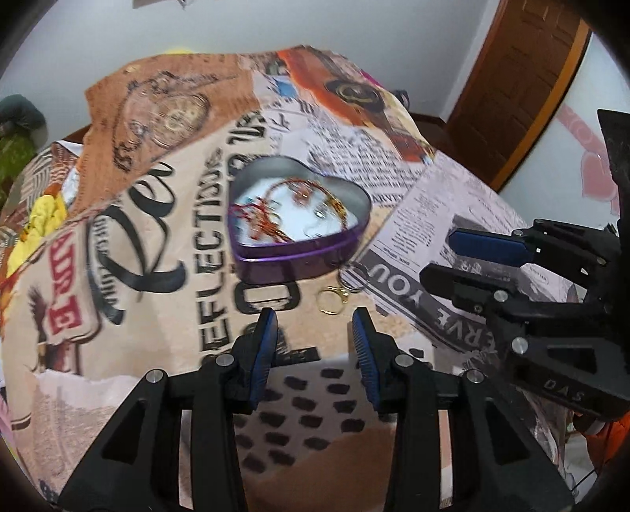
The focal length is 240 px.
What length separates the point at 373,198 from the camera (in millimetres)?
214

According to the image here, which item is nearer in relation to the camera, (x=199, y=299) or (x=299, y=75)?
(x=199, y=299)

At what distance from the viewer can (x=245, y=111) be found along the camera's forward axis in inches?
13.46

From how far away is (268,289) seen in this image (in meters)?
0.145

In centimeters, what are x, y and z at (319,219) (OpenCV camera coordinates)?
(0.3, -2.3, 16.3)

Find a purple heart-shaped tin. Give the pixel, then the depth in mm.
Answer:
(299, 252), 135 mm

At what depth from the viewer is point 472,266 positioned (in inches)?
7.15

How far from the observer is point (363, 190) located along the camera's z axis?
17.1 cm

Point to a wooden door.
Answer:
(524, 79)

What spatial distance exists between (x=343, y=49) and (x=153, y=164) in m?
1.379

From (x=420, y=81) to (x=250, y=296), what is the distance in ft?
6.640

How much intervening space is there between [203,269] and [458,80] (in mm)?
2305

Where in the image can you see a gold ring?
(331, 301)

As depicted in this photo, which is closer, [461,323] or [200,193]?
[461,323]

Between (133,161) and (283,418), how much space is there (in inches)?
17.64

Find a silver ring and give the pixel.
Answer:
[354,278]

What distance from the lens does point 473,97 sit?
133.1 cm

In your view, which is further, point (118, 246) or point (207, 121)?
point (207, 121)

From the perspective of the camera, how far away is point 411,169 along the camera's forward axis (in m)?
0.258

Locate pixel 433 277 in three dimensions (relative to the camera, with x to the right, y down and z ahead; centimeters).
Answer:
(6.3, 1.3, 11.9)

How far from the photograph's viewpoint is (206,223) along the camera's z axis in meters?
0.173
